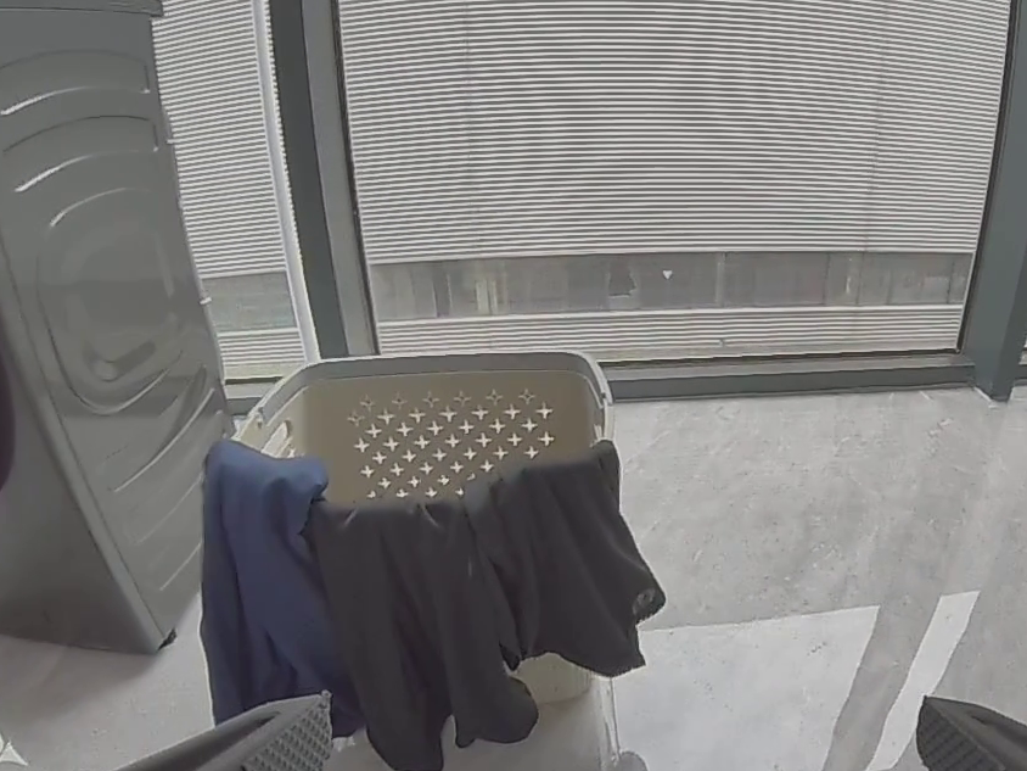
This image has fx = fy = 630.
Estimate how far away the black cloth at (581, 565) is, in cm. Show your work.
Actual span ~ 12.7 cm
Edges: (504, 590), (638, 548)
Apparent span = sqrt((638 - 504)**2 + (590 - 548)**2) = 140 px
Distance = focal length * actual span / apparent span = 630 * 12.7 / 140 = 57.1 cm
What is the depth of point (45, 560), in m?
0.626
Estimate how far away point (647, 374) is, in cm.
140.6
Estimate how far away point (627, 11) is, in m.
1.118
